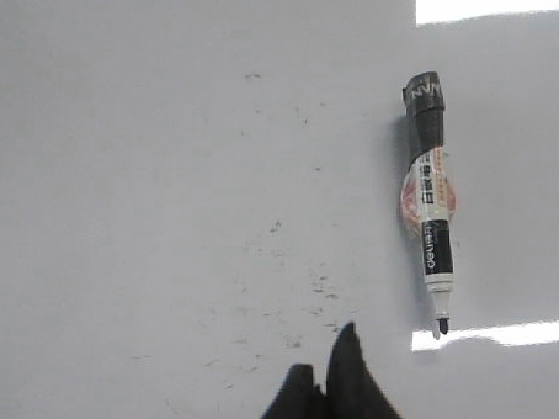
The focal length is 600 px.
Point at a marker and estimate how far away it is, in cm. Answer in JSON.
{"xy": [435, 200], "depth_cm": 31.1}
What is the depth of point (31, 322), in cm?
33.9
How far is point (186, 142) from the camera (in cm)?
35.1
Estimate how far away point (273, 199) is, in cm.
34.2
